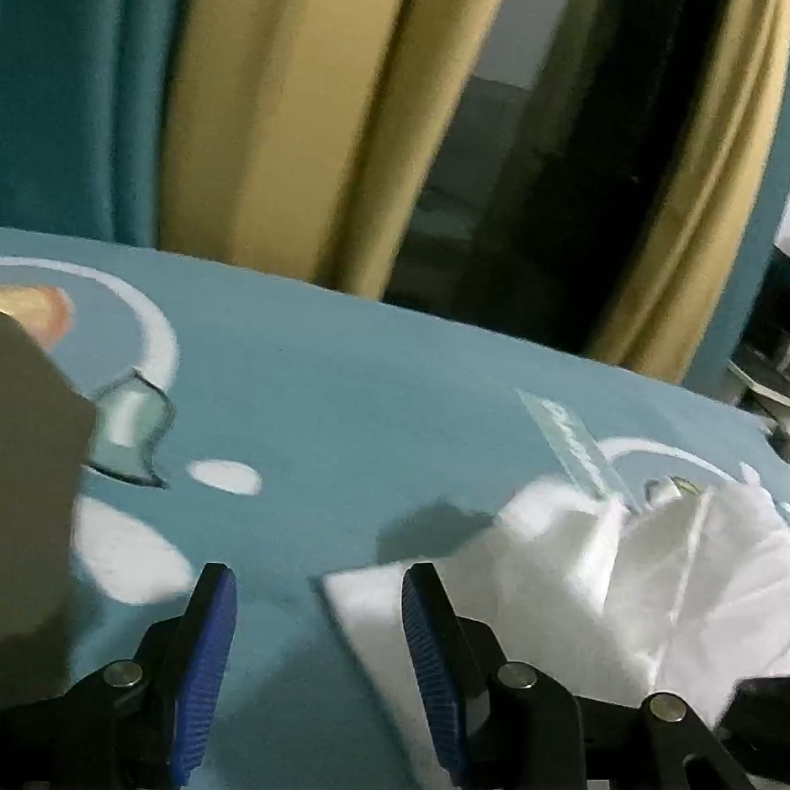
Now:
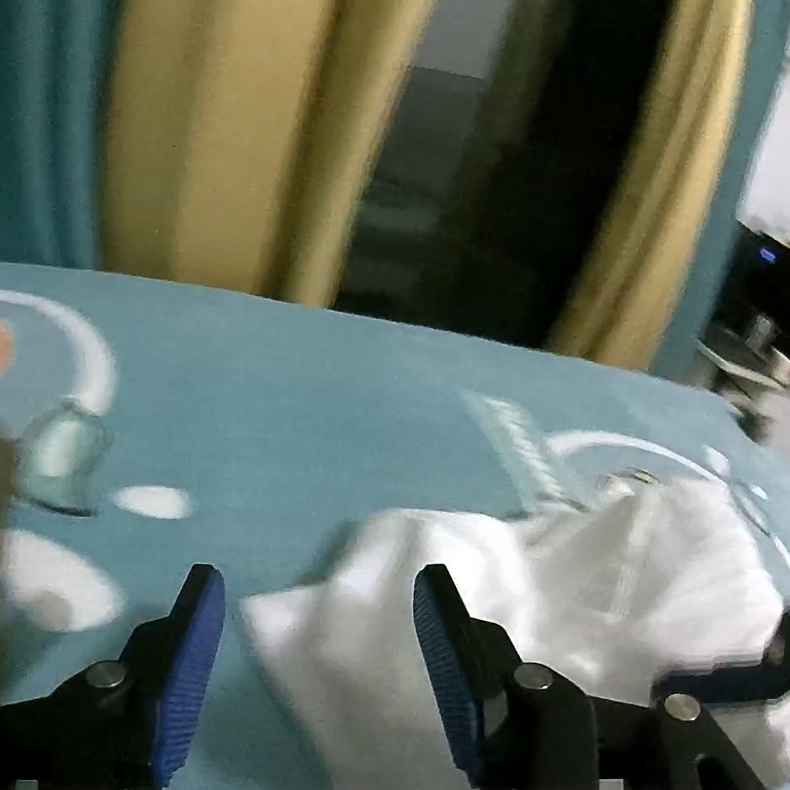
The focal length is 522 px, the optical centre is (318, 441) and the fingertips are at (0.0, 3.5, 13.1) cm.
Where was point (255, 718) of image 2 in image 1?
[322, 698]
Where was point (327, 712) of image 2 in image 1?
[405, 690]
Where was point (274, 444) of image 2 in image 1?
[340, 428]
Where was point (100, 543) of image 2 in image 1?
[169, 514]
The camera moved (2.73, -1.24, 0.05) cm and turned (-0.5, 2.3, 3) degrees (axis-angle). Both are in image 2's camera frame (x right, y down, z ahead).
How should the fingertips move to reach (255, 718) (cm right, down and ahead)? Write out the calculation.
In image 1: (322, 698)
Lens distortion: too large to triangulate
Estimated depth ~ 17.6 cm
Right of the camera ~ -2.4 cm
Down from the camera ~ 10.4 cm
Offset = (right, down, depth) - fingertips = (-2.4, 10.4, 17.6) - (0.0, 3.5, 13.1) = (-2.4, 6.9, 4.5) cm
If I closed now, would that point be between the fingertips? no
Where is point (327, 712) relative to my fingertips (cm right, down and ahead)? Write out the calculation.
In image 1: (405, 690)
Lens distortion: too large to triangulate
Estimated depth ~ 18.0 cm
Right of the camera ~ 0.4 cm
Down from the camera ~ 10.3 cm
Offset = (right, down, depth) - fingertips = (0.4, 10.3, 18.0) - (0.0, 3.5, 13.1) = (0.4, 6.8, 4.9) cm
If I closed now, would that point be between the fingertips? no
